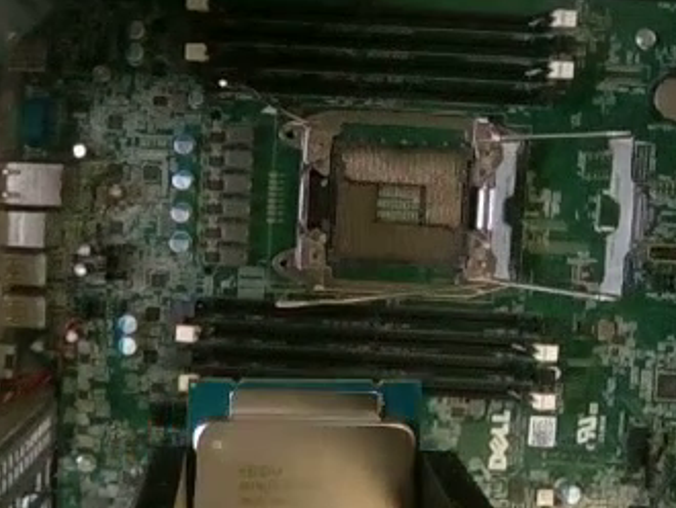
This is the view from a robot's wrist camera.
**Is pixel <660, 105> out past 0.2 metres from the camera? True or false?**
true

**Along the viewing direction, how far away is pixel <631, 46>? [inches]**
around 14.0 inches

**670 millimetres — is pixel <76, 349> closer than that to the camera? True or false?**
true

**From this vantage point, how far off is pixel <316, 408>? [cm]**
around 14.2 centimetres

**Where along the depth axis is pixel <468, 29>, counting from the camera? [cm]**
around 34.7 centimetres

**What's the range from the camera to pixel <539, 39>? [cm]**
around 34.6 centimetres

